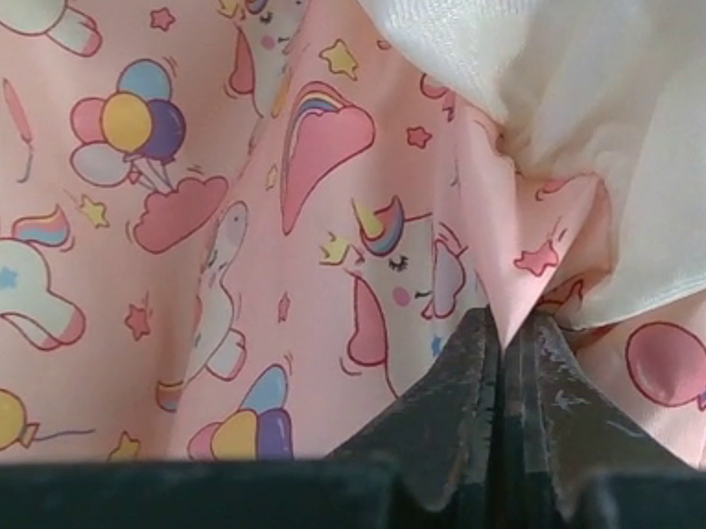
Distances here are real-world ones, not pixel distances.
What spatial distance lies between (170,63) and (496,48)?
16.1 centimetres

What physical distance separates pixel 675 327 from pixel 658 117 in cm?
3.5

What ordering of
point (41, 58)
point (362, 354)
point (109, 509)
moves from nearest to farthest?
point (109, 509) → point (362, 354) → point (41, 58)

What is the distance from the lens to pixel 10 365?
234 millimetres

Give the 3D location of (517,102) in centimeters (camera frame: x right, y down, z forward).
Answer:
(2.7, -2.7, 12.9)

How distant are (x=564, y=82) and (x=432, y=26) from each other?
2.3 cm

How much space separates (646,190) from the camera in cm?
11.8

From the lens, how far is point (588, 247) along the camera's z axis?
0.415ft

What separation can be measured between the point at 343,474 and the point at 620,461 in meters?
0.048

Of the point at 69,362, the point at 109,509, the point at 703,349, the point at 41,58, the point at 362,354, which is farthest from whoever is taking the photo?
the point at 41,58

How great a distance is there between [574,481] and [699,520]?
1.56 inches

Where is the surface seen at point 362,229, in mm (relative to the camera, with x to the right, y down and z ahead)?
(2, -7, 149)

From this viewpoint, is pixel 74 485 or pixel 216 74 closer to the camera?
pixel 74 485

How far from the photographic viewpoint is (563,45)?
0.121 meters

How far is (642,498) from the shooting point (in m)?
0.031

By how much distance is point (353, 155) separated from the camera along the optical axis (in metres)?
0.152

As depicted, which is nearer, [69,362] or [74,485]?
[74,485]

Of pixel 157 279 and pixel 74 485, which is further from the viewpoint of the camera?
pixel 157 279

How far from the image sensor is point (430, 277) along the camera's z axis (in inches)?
5.57

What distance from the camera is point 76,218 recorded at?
0.246 m

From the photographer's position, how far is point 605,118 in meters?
0.122

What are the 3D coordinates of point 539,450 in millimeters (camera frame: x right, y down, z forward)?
(19, 19, 79)
